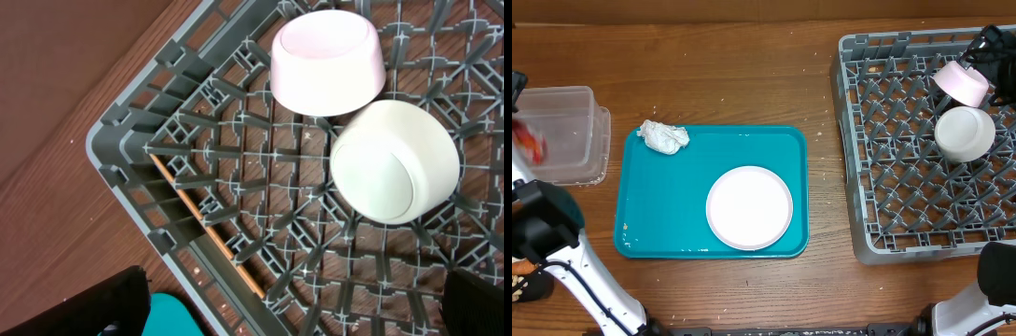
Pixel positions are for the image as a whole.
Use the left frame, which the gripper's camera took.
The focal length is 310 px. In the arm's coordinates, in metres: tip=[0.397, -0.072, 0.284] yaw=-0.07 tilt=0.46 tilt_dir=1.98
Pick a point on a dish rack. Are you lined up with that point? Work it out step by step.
Dish rack: pixel (184, 220)
Going straight down, the gripper lands at: (343, 201)
Offset right in the picture ≈ -0.201 m
Offset up in the picture ≈ -0.037 m
Picture right, in the arm's axes = (cos(yaw), sin(yaw)) = (cos(-0.07), sin(-0.07)) = (0.998, -0.070)
Picture up, in the arm's axes = (-sin(yaw), cos(yaw)) = (0.070, 0.998)
Move = offset right · picture right + offset up · picture up = -0.201 · (0.998, -0.070) + (-0.037) · (0.070, 0.998) = (-0.203, -0.023) m
Target = tip + move = (0.397, -0.072) + (-0.203, -0.023) = (0.194, -0.095) m
Distance to move = √((-0.203)² + (-0.023)²) = 0.204 m
Lined up (within 0.02 m)? 0.204 ≥ 0.02, so no
